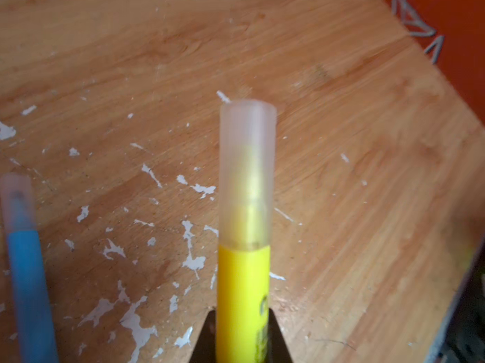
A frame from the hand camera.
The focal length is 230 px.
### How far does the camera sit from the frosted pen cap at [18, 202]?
144 millimeters

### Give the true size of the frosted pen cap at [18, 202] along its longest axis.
37 millimeters

